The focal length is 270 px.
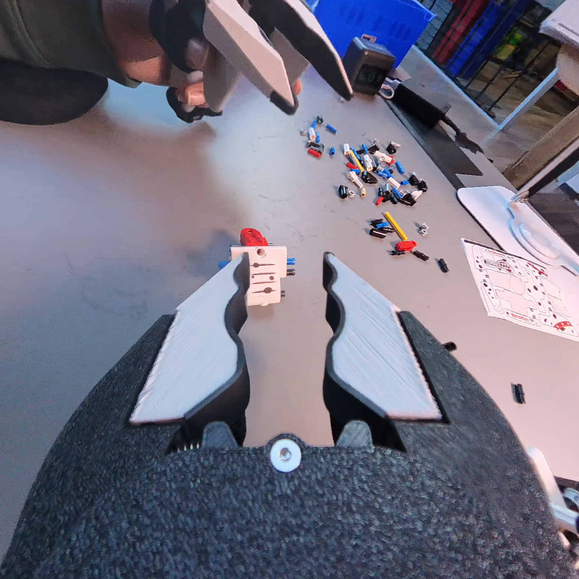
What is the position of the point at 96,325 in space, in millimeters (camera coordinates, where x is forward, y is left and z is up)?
(154, 110, -20)

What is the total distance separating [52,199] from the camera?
0.599ft

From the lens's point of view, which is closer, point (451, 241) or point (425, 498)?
point (425, 498)

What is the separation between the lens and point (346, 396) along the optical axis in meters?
0.070

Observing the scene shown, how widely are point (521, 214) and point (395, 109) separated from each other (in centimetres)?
27.6

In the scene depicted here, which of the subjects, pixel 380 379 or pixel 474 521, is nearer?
pixel 474 521

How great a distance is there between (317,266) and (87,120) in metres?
0.236

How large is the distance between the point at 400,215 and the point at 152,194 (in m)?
0.262

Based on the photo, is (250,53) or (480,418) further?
(250,53)

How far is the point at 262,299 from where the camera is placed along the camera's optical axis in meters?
0.182

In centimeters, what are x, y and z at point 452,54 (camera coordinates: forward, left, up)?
(370.1, -230.3, 331.8)

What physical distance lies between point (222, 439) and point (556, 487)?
0.158 meters

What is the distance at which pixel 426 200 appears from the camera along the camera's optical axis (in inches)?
13.82

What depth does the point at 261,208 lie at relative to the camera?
0.804 feet

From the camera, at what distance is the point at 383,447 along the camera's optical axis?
0.222 ft

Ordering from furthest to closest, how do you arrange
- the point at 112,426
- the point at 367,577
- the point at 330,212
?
the point at 330,212 > the point at 112,426 > the point at 367,577

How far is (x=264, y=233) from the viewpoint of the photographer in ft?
0.756

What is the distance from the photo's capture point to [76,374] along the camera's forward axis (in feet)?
0.458

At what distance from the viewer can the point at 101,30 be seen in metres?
0.183

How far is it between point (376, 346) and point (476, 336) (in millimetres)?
227

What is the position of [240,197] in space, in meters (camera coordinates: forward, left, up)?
(0.243, 0.045, 0.085)

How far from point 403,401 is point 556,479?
14.5 centimetres

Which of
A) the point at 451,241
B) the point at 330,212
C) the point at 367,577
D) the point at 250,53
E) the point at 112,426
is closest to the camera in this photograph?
the point at 367,577
